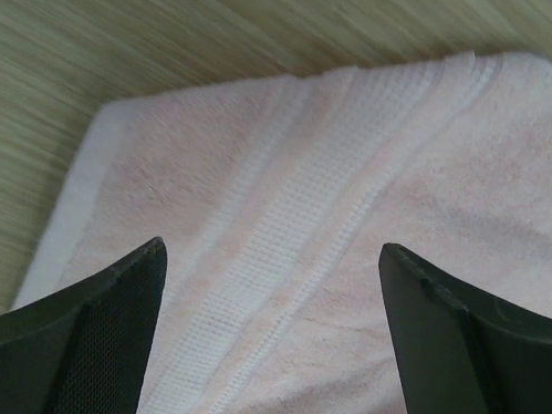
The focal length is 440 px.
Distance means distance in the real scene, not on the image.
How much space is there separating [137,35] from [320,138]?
0.296ft

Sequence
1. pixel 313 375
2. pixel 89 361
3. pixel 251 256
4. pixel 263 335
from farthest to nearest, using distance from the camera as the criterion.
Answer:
pixel 313 375 → pixel 263 335 → pixel 251 256 → pixel 89 361

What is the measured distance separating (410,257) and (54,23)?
0.159 meters

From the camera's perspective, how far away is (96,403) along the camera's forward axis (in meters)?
0.094

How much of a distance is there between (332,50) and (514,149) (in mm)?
109

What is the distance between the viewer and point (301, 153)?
0.674 ft

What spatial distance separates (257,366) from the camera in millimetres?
267

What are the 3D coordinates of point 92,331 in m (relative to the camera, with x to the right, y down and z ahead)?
(-0.038, 0.026, 0.091)

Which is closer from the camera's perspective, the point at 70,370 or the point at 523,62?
the point at 70,370

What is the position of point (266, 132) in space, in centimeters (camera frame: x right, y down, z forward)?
(-0.4, -3.4, 19.9)

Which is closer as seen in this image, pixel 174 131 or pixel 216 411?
pixel 174 131

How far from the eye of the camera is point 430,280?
105 millimetres

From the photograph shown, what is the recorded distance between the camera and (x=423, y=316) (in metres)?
0.106

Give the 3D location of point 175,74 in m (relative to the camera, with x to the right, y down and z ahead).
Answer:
(-0.043, -0.056, 0.183)

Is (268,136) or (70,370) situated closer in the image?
(70,370)

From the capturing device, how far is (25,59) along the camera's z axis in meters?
0.174

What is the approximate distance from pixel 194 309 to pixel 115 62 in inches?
5.25

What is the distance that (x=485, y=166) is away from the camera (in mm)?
219

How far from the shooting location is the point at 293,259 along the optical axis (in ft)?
0.763

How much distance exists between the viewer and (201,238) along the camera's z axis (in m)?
0.221

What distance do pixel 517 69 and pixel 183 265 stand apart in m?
0.189

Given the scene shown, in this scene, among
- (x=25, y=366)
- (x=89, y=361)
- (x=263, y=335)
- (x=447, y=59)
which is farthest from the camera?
(x=263, y=335)

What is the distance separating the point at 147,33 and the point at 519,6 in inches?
6.34
